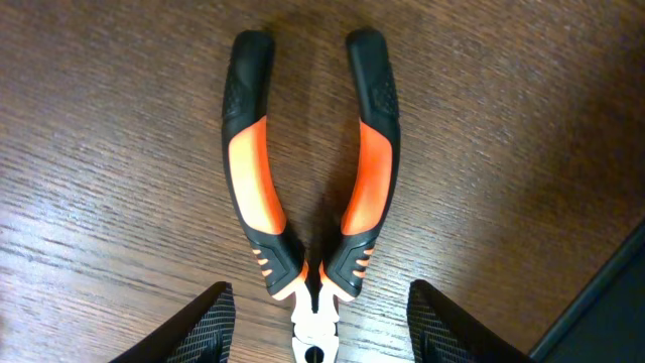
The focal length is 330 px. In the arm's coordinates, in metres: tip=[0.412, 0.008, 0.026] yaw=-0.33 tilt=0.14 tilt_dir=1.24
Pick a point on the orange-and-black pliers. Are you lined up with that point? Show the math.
Orange-and-black pliers: at (278, 250)
Where the gripper would land: (320, 255)
Gap right in the image ≈ -0.014 m
Gap up in the image ≈ 0.007 m
Image right, in the arm's axes = (cos(yaw), sin(yaw)) = (cos(-0.33), sin(-0.33)) = (0.946, -0.324)
Image up, in the arm's axes = (-sin(yaw), cos(yaw)) = (0.324, 0.946)
Move = gap right × image right + gap up × image up = -0.014 × (0.946, -0.324) + 0.007 × (0.324, 0.946) = (-0.011, 0.011) m
Target = tip + move = (0.412, 0.008) + (-0.011, 0.011) = (0.401, 0.019) m
Length of the move = √((-0.011)² + 0.011²) = 0.016 m
Lined up (within 0.02 m)? 0.016 < 0.02, so yes
